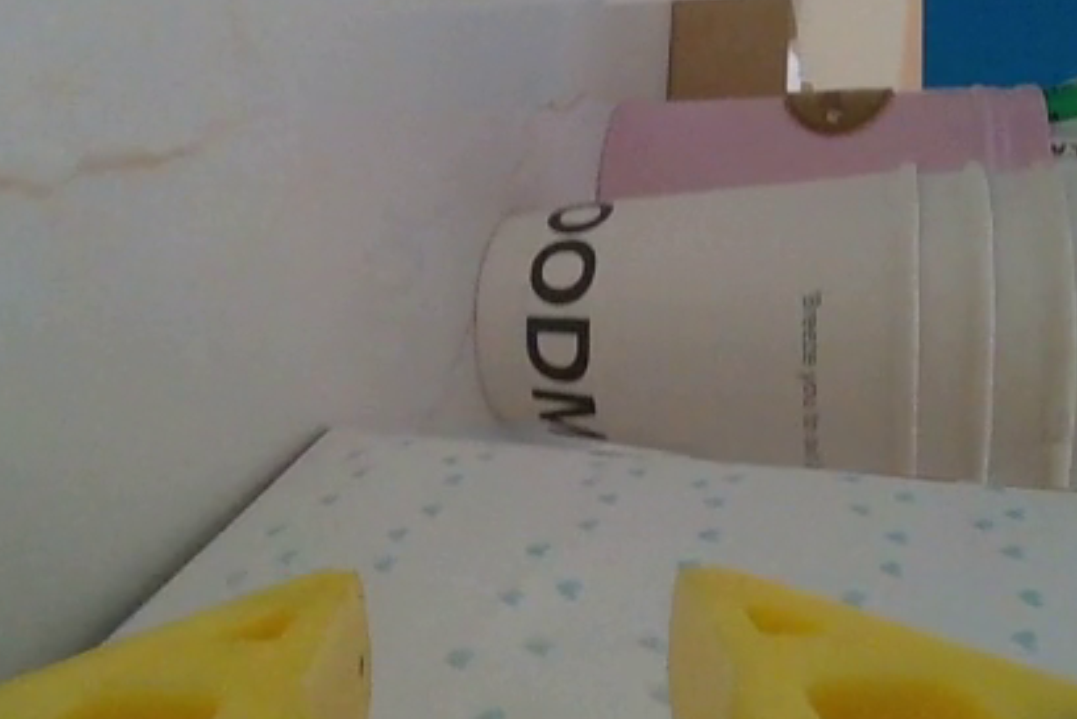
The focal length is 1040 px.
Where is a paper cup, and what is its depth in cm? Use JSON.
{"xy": [730, 327], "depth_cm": 24.9}
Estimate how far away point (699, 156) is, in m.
0.387
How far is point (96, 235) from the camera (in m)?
0.145
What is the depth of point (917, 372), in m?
0.231
